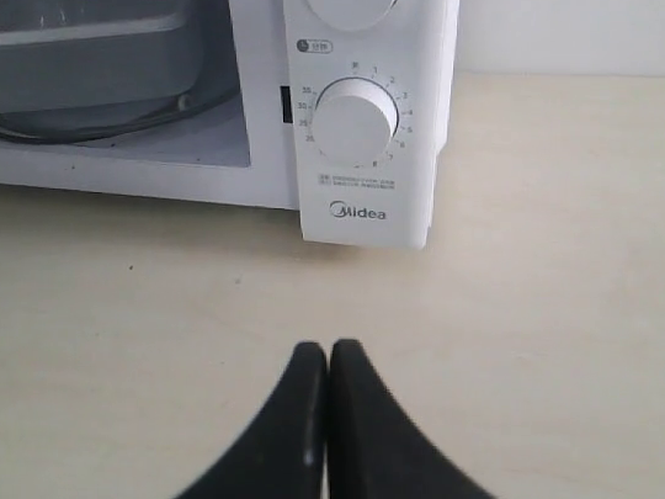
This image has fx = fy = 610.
1. Give the depth of the dial panel at x=358, y=118 relative to the camera.
Options: 178 millimeters | 321 millimeters
321 millimeters
2. Say the depth of the container at x=75, y=38.
Options: 197 millimeters | 432 millimeters | 90 millimeters
432 millimeters
3. What is the direct line distance between the dial panel at x=358, y=118 and the container at x=75, y=38?
Options: 381 millimeters | 153 millimeters | 241 millimeters
241 millimeters
4. Let me know the depth of the spot at x=333, y=113.
Options: 796 millimeters | 324 millimeters | 207 millimeters | 508 millimeters
324 millimeters
5. Depth to the spot at x=69, y=1, please.
Options: 485 millimeters | 846 millimeters
485 millimeters
6. Do you think the spot at x=206, y=44 or the spot at x=626, y=465 is closer to the camera?
Options: the spot at x=206, y=44 | the spot at x=626, y=465
the spot at x=626, y=465
7. how far away is the spot at x=111, y=438 from the camera in this shot
Options: 314 millimeters | 215 millimeters
314 millimeters
